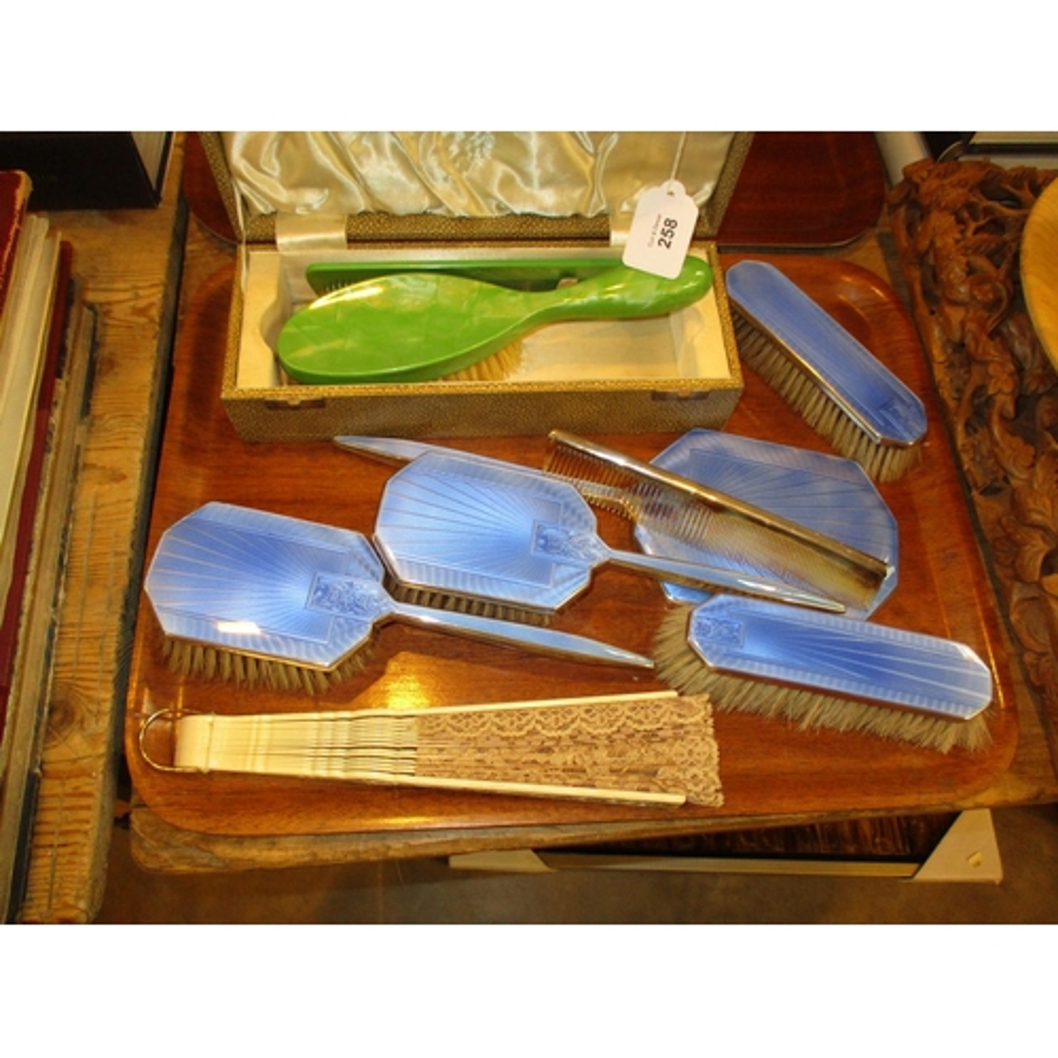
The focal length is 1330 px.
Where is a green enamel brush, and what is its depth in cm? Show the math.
Position in the image: (455, 320)
Edge pixels: (278, 350), (709, 282)
Size in pixels = sqrt((709 - 278)^2 + (350 - 282)^2) = 436 px
Actual size ≈ 21.9 cm
Distance = focal length * actual size / size in pixels = 1330 * 21.9 / 436 = 66.8 cm
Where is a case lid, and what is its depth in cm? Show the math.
Position in the image: (464, 183)
Edge pixels: (219, 183), (735, 178)
Size in pixels = sqrt((735 - 219)^2 + (183 - 178)^2) = 516 px
Actual size ≈ 26.8 cm
Distance = focal length * actual size / size in pixels = 1330 * 26.8 / 516 = 69.1 cm
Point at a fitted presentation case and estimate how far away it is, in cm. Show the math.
Position in the image: (489, 244)
Edge pixels: (240, 252), (726, 299)
Size in pixels = sqrt((726 - 240)^2 + (299 - 252)^2) = 488 px
Actual size ≈ 25.3 cm
Distance = focal length * actual size / size in pixels = 1330 * 25.3 / 488 = 69.0 cm
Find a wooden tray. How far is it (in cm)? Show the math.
Position in the image: (602, 612)
Edge pixels: (138, 625), (995, 618)
Size in pixels = sqrt((995 - 138)^2 + (625 - 618)^2) = 857 px
Actual size ≈ 41.6 cm
Distance = focal length * actual size / size in pixels = 1330 * 41.6 / 857 = 64.6 cm
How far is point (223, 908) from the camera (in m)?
0.851
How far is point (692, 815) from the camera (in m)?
0.619
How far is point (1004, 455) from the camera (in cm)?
65.5
